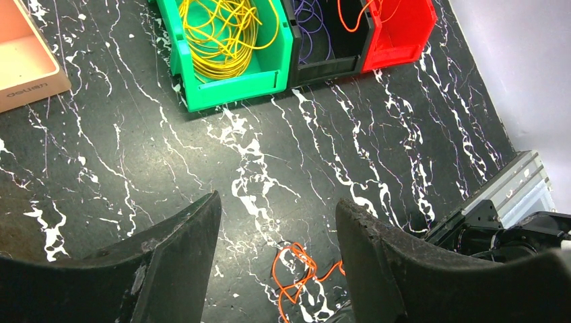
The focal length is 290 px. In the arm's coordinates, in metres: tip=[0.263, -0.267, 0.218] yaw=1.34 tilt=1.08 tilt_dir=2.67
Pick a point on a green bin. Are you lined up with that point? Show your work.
Green bin: pixel (236, 84)
Where the gripper would land if lowered vertically: (205, 204)
Gap right in the image ≈ 0.019 m
Gap up in the image ≈ 0.129 m
Image right, in the arm's axes = (cos(yaw), sin(yaw)) = (cos(1.34), sin(1.34)) = (0.229, 0.973)
Image up, in the arm's axes = (-sin(yaw), cos(yaw)) = (-0.973, 0.229)
Move = gap right × image right + gap up × image up = 0.019 × (0.229, 0.973) + 0.129 × (-0.973, 0.229) = (-0.121, 0.048) m
Goal = tip + move = (0.263, -0.267) + (-0.121, 0.048) = (0.142, -0.219) m
Distance to move = √((-0.121)² + 0.048²) = 0.130 m
Lined up (within 0.02 m)? 0.130 ≥ 0.02, so no
